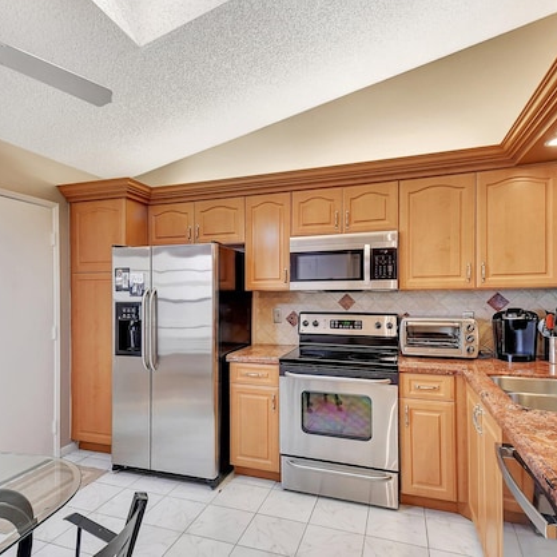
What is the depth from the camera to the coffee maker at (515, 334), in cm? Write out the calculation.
Opposite edges: (515, 307), (515, 361)
True size parallel to the image plane ≈ 34.2 cm
Apparent size = 361 − 307 = 54 px
Focal length ≈ 400 px
Distance = focal length × true size / apparent size = 400 × 34.2 / 54 = 253.3 cm
